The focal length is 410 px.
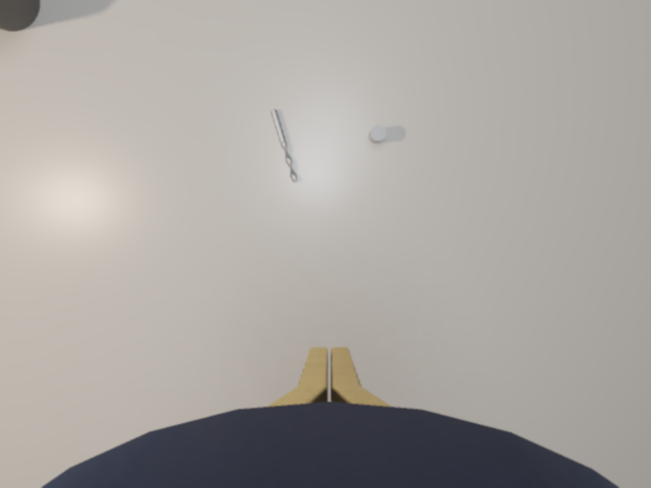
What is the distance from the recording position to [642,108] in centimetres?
39.9

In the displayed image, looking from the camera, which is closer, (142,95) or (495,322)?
(142,95)

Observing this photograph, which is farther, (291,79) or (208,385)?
(208,385)

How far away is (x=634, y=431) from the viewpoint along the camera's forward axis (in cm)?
44.5

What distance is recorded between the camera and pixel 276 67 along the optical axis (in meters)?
0.394

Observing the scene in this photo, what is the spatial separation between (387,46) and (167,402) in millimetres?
430

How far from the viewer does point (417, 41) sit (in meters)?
0.391

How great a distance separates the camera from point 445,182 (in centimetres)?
40.9

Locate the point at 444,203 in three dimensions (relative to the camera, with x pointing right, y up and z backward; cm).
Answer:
(11.9, 4.0, -41.2)

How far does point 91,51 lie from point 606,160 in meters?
0.515

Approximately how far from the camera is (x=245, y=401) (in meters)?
0.442

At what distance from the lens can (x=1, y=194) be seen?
1.351ft

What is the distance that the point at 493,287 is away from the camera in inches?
16.67

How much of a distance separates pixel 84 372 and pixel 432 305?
377 mm

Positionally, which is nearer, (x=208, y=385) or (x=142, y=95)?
(x=142, y=95)

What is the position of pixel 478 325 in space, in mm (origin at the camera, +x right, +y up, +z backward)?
(161, -86, -429)

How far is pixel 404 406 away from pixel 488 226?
0.693ft
